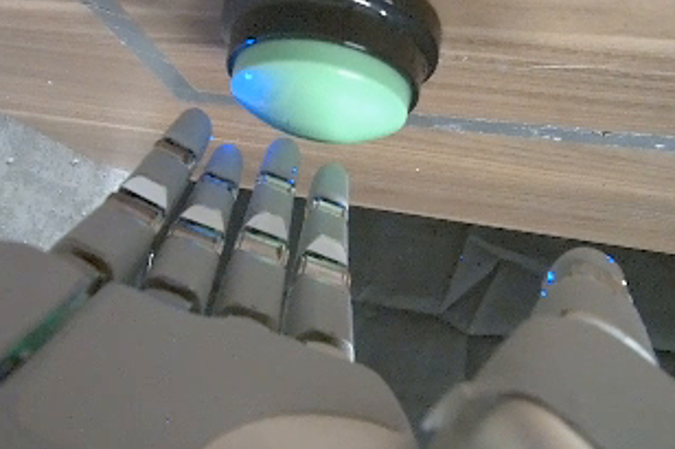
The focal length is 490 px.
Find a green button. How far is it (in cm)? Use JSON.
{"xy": [316, 86], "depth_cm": 16.4}
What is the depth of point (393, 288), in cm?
52.0
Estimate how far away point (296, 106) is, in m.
0.18
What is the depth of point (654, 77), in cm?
18.0
